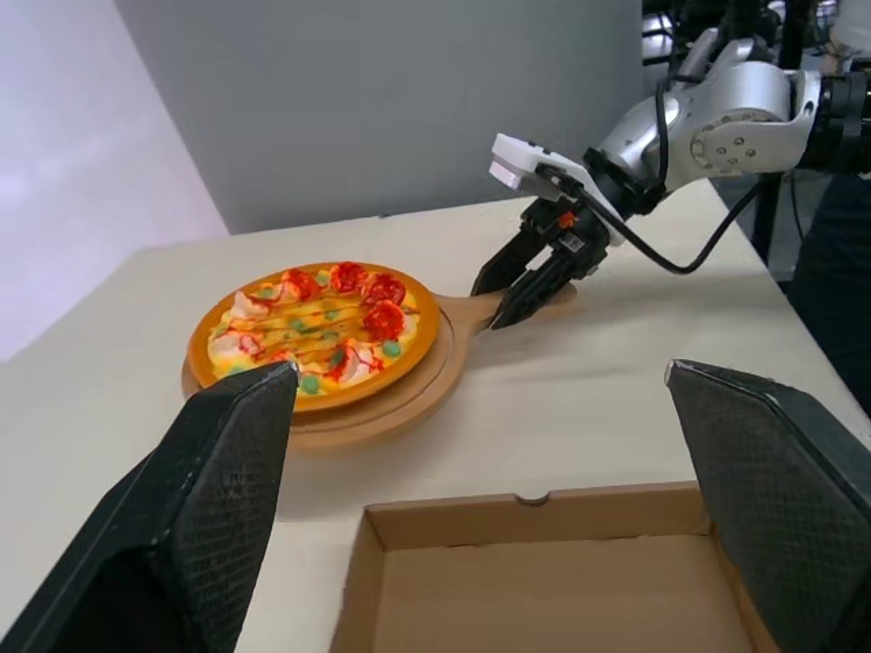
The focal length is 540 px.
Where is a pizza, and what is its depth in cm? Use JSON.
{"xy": [343, 320], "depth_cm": 37.2}
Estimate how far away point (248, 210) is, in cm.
85.8
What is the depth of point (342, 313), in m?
0.379
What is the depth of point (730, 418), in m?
0.081
